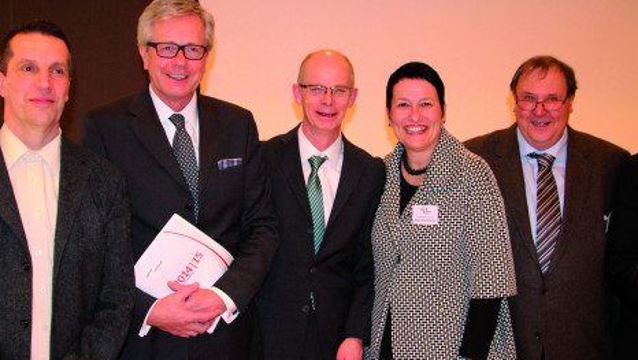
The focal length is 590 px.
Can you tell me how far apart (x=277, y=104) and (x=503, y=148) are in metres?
2.23

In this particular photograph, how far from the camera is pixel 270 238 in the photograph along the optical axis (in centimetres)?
238

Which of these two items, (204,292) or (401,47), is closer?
(204,292)

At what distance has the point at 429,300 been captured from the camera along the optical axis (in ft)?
7.41

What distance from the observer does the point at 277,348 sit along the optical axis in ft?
8.01

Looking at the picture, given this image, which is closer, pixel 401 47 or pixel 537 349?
pixel 537 349

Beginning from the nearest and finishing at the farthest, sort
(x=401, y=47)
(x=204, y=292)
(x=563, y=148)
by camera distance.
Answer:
(x=204, y=292) < (x=563, y=148) < (x=401, y=47)

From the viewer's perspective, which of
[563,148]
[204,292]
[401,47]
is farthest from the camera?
[401,47]

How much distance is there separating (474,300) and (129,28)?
11.4 ft

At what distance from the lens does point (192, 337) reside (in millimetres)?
2281

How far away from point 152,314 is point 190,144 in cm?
66

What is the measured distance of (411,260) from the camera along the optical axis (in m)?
2.29

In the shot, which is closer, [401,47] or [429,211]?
[429,211]

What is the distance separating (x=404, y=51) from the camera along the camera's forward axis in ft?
14.9

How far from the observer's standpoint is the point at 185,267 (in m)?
2.20

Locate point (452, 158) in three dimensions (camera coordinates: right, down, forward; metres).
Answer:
(0.54, -0.09, 2.34)

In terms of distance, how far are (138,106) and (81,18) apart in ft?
8.41

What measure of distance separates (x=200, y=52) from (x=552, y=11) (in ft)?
11.1

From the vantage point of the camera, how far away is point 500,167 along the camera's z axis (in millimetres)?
2640

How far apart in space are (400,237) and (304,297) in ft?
1.58

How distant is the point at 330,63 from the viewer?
2.64 metres

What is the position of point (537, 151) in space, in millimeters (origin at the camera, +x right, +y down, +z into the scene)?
(1020, -134, 2670)

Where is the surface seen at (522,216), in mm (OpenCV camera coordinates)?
(893, 163, 2519)
